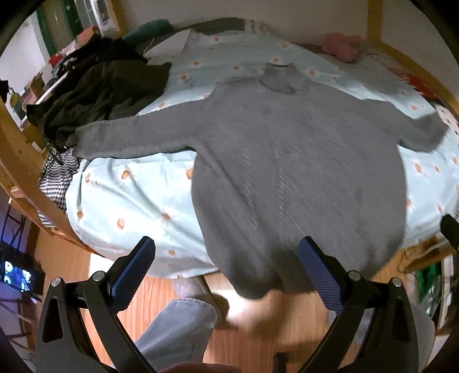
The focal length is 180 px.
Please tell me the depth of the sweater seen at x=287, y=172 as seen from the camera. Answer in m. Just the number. 0.315
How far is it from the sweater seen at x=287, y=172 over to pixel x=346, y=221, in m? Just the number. 0.154
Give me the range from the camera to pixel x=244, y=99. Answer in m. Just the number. 0.408
